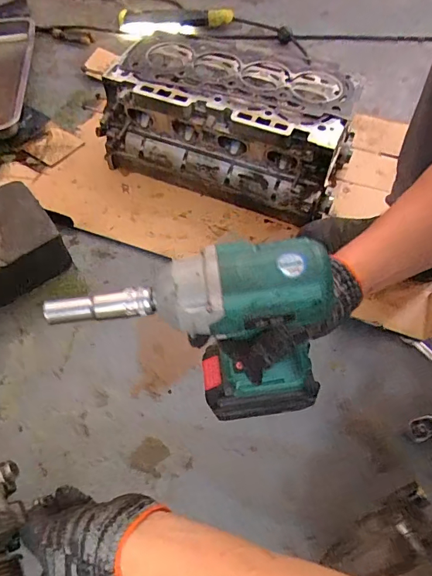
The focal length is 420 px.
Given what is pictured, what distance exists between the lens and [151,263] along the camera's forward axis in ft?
2.49

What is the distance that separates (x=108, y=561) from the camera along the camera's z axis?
0.31 m

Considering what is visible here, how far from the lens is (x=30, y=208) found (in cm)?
69.5

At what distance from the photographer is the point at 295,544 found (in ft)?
1.75

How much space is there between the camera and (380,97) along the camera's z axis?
3.345ft

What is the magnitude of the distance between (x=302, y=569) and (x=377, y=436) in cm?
35.9

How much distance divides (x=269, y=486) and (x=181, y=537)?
0.938ft

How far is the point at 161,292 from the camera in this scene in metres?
0.29

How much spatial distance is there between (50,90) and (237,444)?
0.98 metres

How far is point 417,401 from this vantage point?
0.62 m

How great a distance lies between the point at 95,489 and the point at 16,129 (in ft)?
2.46

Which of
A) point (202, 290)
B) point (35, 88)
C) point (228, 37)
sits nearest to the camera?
point (202, 290)

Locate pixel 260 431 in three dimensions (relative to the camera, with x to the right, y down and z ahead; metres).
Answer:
(0.065, 0.209, 0.607)

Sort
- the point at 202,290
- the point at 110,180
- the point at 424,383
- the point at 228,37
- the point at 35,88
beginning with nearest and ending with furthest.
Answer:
the point at 202,290, the point at 424,383, the point at 110,180, the point at 35,88, the point at 228,37

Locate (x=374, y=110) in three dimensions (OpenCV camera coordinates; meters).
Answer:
(0.376, -0.422, 0.987)

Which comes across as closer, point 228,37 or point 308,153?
point 308,153

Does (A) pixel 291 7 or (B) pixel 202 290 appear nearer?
(B) pixel 202 290

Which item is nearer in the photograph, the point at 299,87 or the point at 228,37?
the point at 299,87

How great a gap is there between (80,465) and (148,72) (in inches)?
26.62

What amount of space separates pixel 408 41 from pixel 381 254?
1029 mm

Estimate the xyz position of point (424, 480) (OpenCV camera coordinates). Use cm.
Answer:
(28.8, 26.6, 57.5)

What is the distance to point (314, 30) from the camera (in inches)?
45.40

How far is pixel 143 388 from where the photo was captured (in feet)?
2.09
